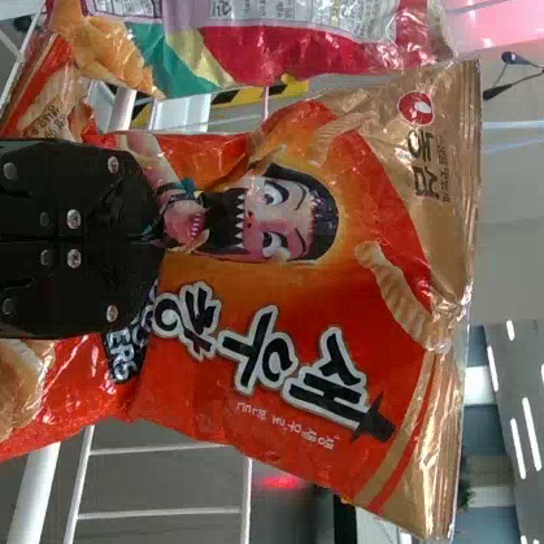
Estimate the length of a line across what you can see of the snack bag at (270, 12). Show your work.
True size ≈ 19.5 cm
Edges: (55, 12), (439, 12)
Size in the image = 439 − 55 = 384 px
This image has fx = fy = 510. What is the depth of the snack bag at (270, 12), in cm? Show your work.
Distance = focal length × true size ÷ size in the image = 510 × 19.5 ÷ 384 = 25.9 cm
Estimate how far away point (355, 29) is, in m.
0.262
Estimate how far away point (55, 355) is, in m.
0.169
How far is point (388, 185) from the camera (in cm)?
16.0
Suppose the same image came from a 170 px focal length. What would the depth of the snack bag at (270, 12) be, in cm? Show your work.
Distance = focal length × true size ÷ size in the image = 170 × 19.5 ÷ 384 = 8.6 cm
